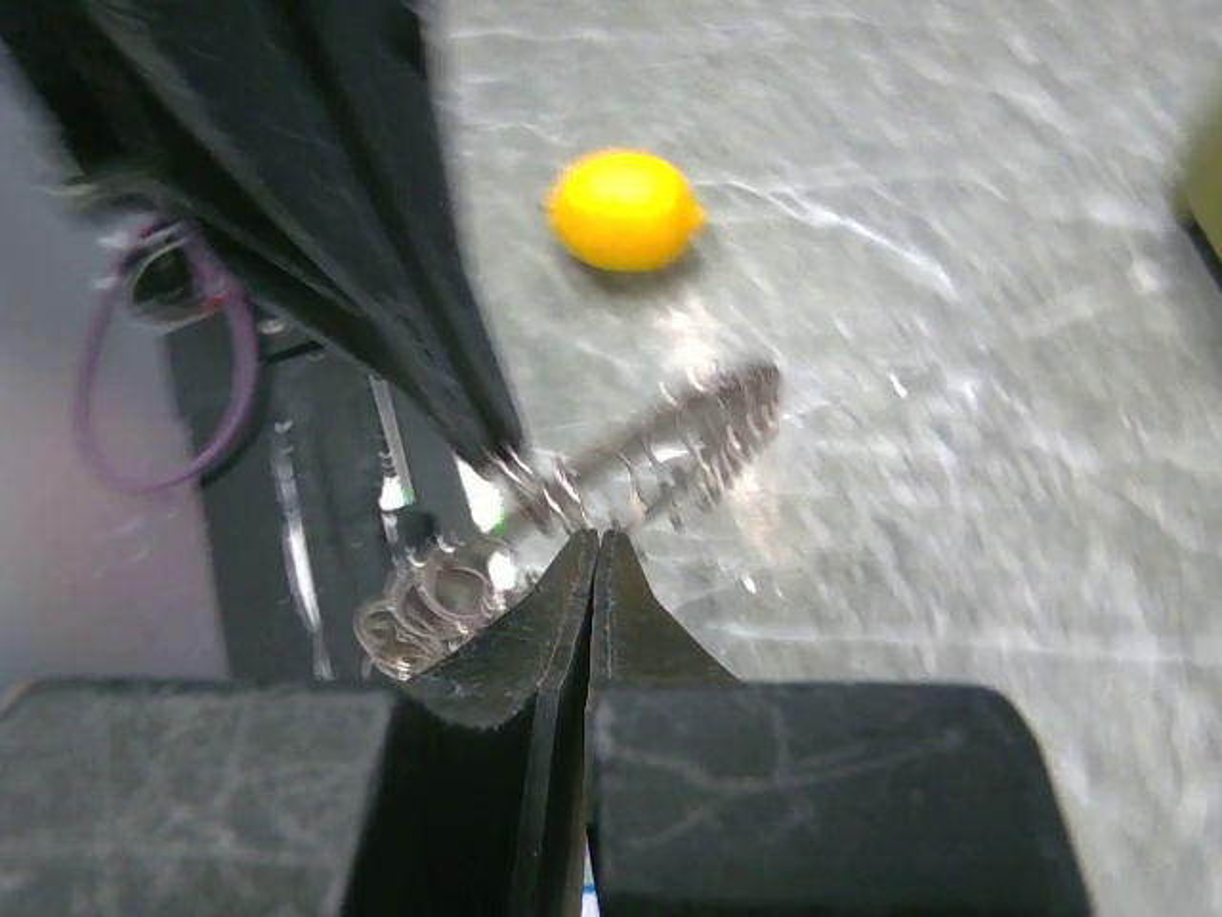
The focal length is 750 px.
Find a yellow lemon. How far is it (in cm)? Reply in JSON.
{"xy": [625, 211], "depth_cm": 42.1}
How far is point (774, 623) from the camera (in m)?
0.40
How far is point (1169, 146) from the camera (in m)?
0.46
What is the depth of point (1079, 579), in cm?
38.7
